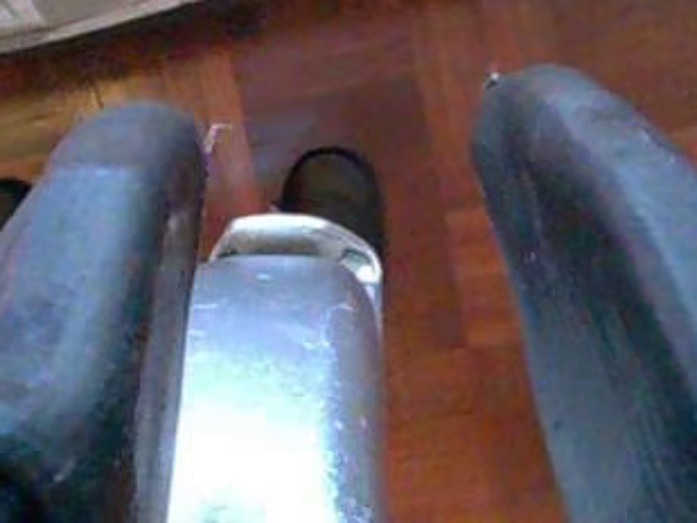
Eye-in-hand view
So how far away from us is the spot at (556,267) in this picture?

0.08 metres

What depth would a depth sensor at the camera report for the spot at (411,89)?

0.67 metres

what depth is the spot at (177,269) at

0.07 metres

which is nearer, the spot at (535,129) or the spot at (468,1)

the spot at (535,129)

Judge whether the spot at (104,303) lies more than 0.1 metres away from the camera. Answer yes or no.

no

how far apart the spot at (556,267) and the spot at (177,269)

0.03 metres

